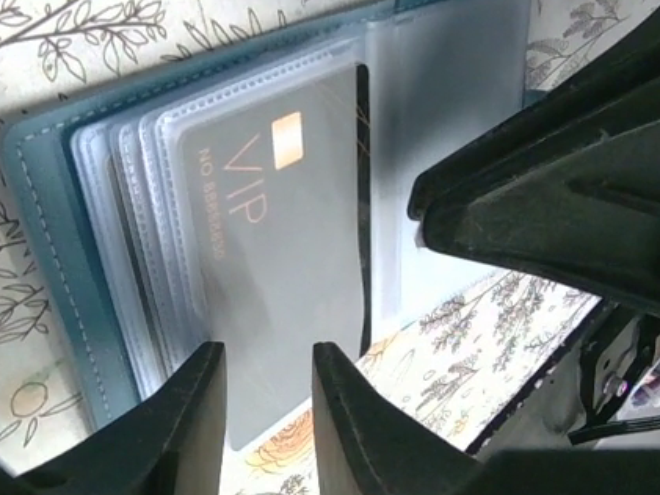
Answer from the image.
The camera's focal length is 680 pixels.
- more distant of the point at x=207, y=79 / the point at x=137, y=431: The point at x=207, y=79
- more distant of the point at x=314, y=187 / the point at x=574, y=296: The point at x=574, y=296
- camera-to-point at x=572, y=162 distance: 15.7 cm
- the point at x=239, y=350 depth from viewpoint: 16.8 cm
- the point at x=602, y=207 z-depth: 16.3 cm
